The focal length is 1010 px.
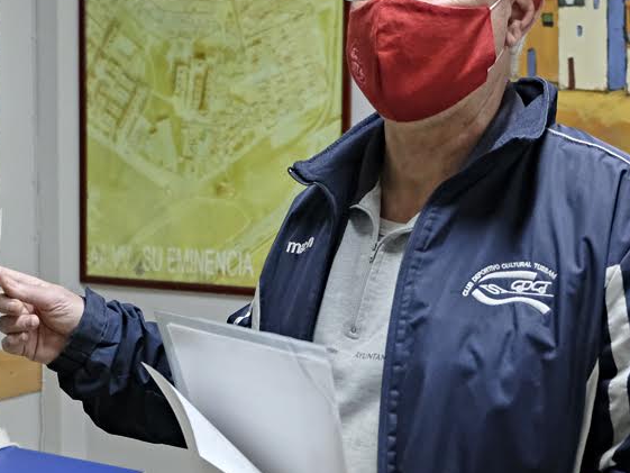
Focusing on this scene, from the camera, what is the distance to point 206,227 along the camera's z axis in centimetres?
318

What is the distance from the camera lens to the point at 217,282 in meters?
3.17

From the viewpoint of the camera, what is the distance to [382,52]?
1.20 meters

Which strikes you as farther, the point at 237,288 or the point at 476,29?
the point at 237,288

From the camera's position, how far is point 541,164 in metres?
1.12

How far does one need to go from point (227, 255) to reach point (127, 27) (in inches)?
32.1

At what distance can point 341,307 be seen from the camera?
121cm

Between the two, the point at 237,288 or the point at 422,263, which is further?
the point at 237,288

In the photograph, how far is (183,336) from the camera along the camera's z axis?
1.05 metres

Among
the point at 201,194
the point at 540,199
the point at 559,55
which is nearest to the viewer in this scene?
the point at 540,199

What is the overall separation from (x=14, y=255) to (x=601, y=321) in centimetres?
261

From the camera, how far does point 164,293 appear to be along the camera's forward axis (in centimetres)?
326

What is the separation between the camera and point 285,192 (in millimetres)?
3058

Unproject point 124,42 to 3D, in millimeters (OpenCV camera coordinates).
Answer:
(-621, -631, 3265)

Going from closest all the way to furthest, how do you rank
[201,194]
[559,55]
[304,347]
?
1. [304,347]
2. [559,55]
3. [201,194]

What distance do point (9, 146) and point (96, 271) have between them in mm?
501

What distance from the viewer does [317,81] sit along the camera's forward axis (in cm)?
299

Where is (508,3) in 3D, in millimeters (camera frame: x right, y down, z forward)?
(226, -273, 1216)

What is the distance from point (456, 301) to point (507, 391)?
0.11 m

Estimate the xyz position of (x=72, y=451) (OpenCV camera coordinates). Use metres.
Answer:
(-0.84, 0.74, 3.40)

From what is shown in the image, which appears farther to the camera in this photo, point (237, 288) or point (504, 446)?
point (237, 288)

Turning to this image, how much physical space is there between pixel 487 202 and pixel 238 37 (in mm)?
2089

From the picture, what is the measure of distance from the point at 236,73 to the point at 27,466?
4.51 ft
